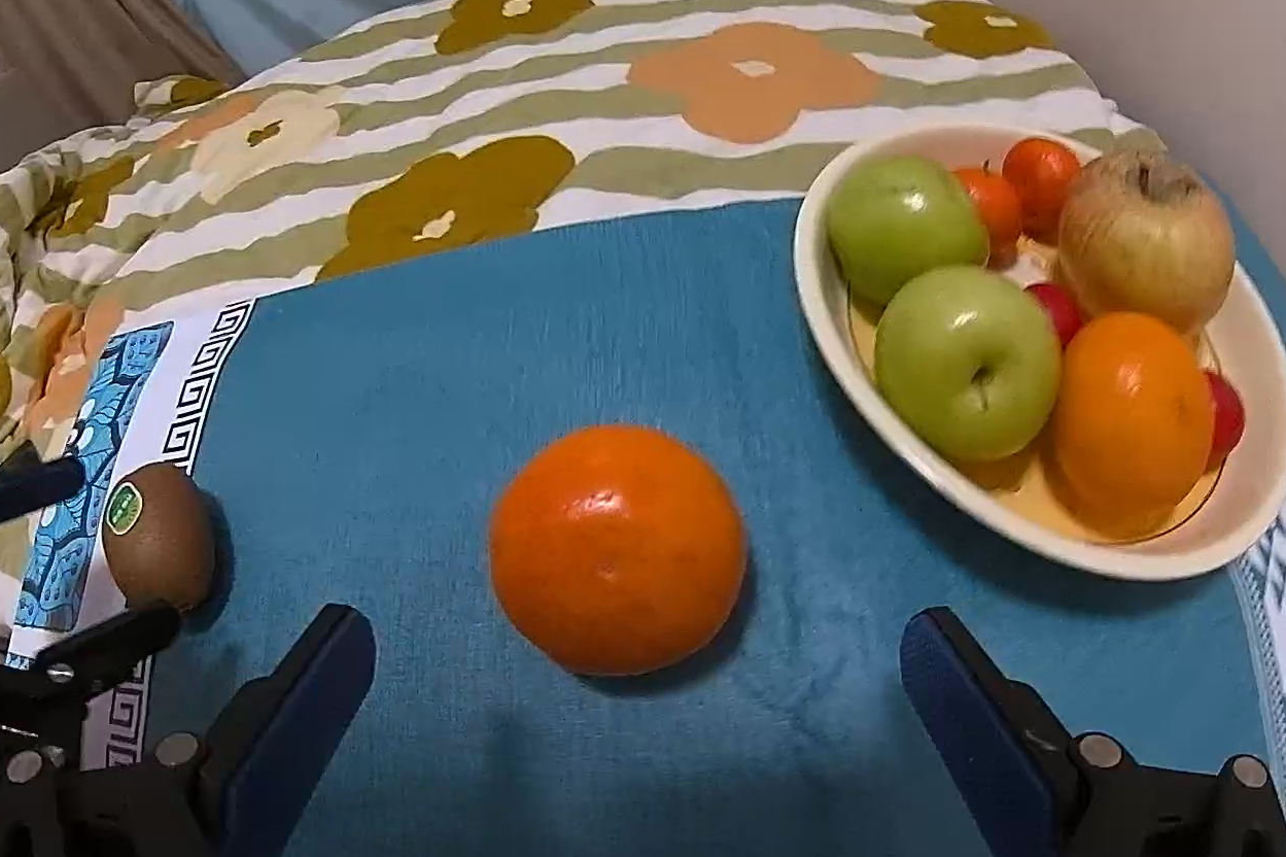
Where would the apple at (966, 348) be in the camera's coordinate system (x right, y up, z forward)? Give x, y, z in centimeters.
(8.1, 2.1, 13.8)
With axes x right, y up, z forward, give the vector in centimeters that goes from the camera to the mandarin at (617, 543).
(-0.3, -2.2, 13.1)
